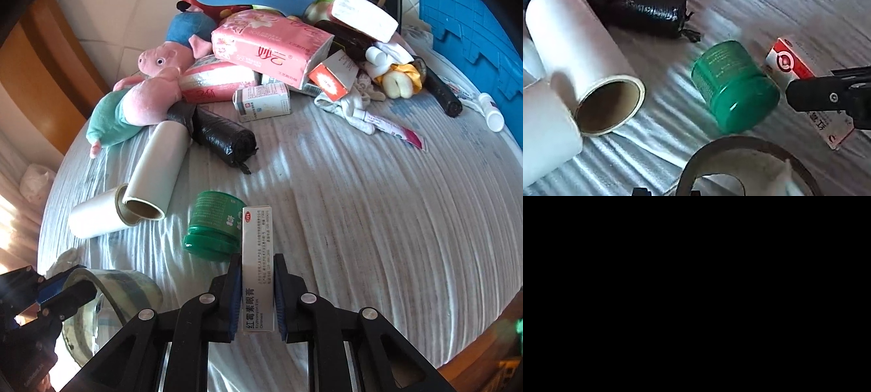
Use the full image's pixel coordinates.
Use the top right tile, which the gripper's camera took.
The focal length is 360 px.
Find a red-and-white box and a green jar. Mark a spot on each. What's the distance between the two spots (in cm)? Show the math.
Red-and-white box: at (790, 62), depth ≈ 20.6 cm
Green jar: at (734, 86), depth ≈ 19.3 cm
Difference in the image plane ≈ 4.1 cm
Depth difference = 20.6 − 19.3 = 1.3 cm
Distance = √(difference in the image plane² + depth difference²) = √(4.1² + 1.3²) = 4.3 cm
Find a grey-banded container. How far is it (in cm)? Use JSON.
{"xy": [757, 153], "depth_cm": 14.4}
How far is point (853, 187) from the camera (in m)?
0.198
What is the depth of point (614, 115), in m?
0.206
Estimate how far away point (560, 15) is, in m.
0.204
